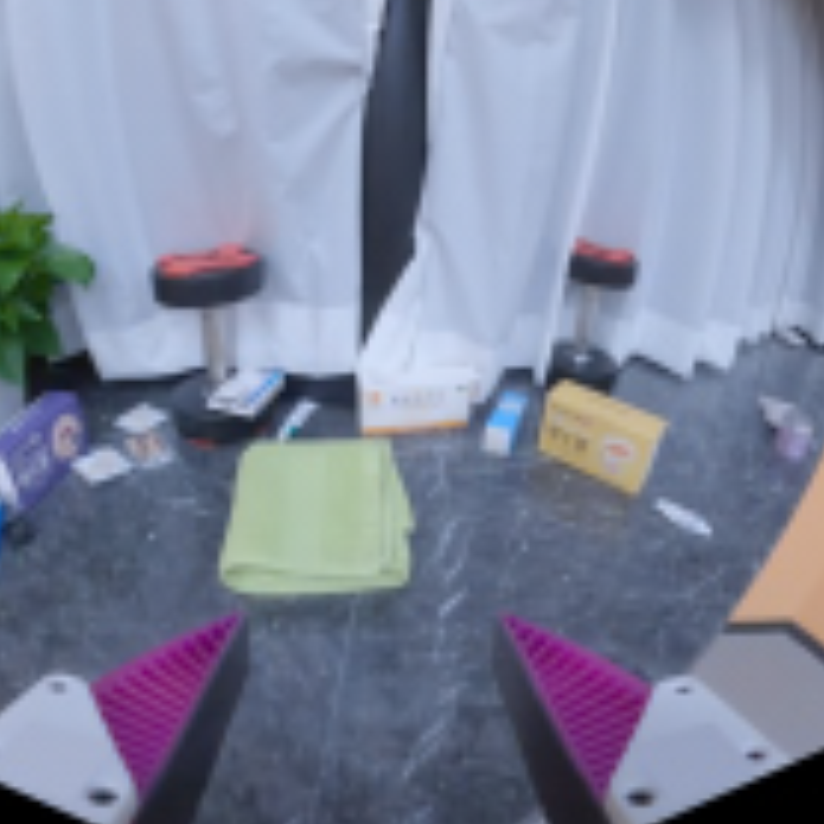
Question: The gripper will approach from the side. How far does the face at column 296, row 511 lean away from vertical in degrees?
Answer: 75°

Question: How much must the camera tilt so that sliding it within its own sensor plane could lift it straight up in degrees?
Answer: 31°

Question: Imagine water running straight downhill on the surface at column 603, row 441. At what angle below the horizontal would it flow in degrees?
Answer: 85°

